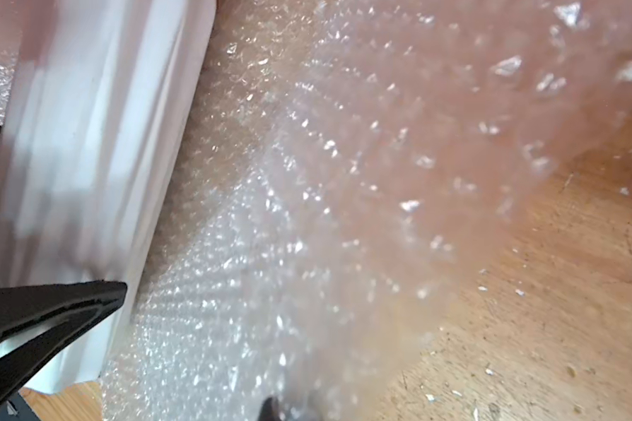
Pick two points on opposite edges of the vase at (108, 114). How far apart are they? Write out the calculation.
True span ≈ 8.1 cm
Edge pixels: (11, 87), (182, 135)
Span in pixels = sqrt((182 - 11)^2 + (135 - 87)^2) = 178 px
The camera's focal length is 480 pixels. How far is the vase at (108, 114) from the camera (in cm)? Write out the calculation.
Distance from the camera = focal length * true span / span in pixels = 480 * 8.1 / 178 = 21.8 cm
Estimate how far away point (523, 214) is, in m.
0.170
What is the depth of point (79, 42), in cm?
20.9
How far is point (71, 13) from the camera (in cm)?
21.0
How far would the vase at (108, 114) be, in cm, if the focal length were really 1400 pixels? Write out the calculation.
Distance from the camera = focal length * true span / span in pixels = 1400 * 8.1 / 178 = 63.7 cm
